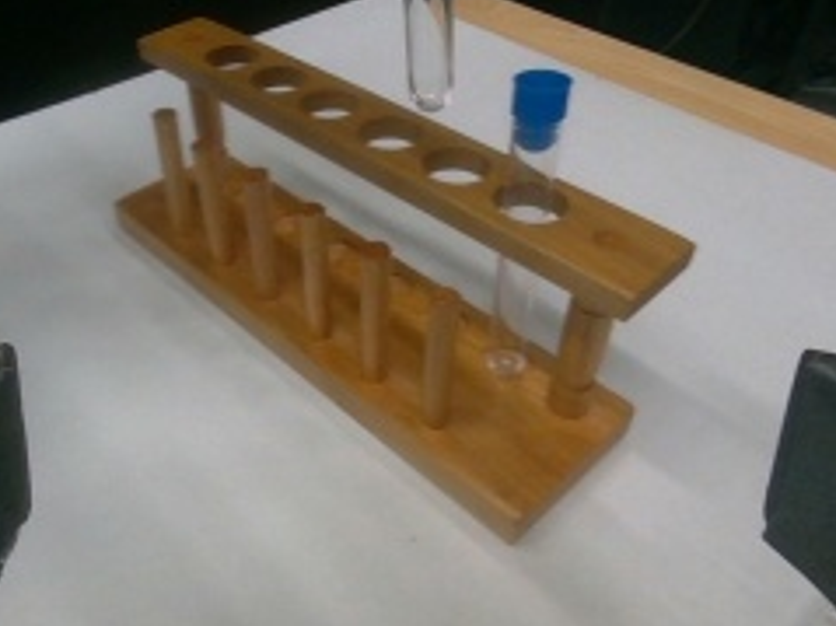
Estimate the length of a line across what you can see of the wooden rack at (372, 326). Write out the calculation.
True size ≈ 10.2 cm
Edges: (315, 382), (434, 124)
Size in the image = √((434 - 315)² + (382 - 124)²) = 284 px
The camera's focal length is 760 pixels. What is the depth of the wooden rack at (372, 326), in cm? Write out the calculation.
Depth = focal length × true size / size in the image = 760 × 10.2 / 284 = 27.3 cm
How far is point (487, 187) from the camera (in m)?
0.240
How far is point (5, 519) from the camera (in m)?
0.082
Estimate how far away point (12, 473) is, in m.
0.083
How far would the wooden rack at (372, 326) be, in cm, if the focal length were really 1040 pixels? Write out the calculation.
Depth = focal length × true size / size in the image = 1040 × 10.2 / 284 = 37.4 cm
